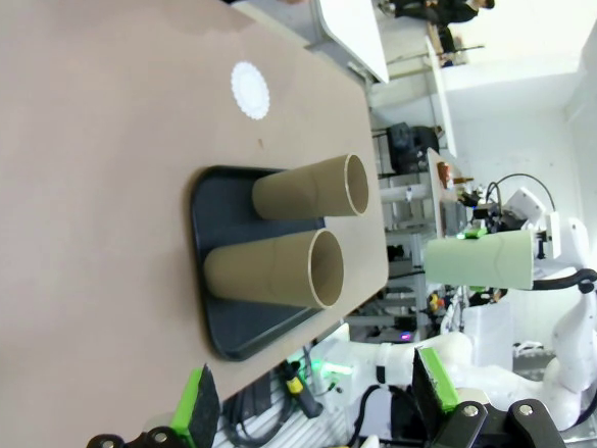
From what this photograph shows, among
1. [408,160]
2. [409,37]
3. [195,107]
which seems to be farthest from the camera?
[409,37]

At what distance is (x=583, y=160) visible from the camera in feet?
11.427

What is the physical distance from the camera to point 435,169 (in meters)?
2.011

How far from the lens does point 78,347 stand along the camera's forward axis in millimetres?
294

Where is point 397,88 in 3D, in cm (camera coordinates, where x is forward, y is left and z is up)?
(353.4, -101.0, 138.4)

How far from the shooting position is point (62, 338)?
28.2 centimetres

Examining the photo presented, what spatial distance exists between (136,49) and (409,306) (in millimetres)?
2353

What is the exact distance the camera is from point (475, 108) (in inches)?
145.98

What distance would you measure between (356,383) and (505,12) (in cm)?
441.3

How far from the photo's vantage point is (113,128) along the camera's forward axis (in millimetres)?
353

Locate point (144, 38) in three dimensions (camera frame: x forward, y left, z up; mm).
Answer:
(387, 187, 227)

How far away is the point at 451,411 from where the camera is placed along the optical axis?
0.091 m

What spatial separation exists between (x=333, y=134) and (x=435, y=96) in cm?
292.7

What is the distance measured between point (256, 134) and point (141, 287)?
12.28 inches

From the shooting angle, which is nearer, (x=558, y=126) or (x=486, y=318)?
(x=486, y=318)

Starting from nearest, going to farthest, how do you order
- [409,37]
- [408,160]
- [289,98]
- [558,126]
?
[289,98] < [408,160] < [409,37] < [558,126]

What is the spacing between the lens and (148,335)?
369 millimetres

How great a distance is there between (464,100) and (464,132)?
3.107 feet

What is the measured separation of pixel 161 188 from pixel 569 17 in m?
4.802

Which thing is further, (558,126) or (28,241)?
(558,126)

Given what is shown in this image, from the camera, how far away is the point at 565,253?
0.539 meters

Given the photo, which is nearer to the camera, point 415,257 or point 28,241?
point 28,241

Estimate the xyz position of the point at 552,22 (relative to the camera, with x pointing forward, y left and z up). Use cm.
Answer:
(310.3, -293.8, 232.3)
